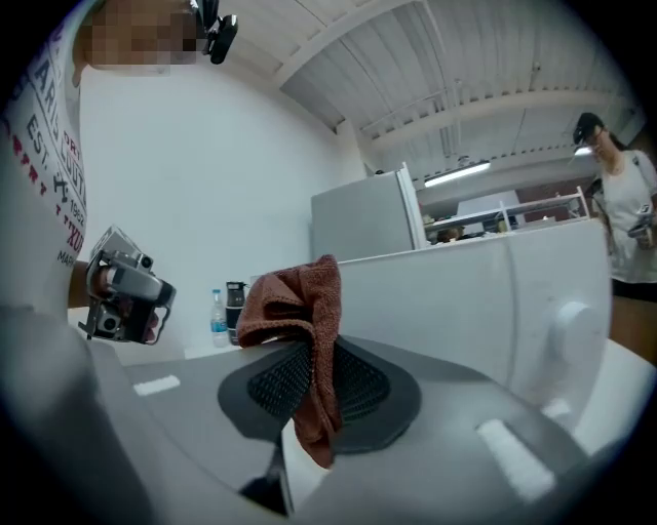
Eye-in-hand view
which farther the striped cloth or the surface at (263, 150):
No striped cloth in this image
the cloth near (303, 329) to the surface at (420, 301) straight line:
9.0 centimeters
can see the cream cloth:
False
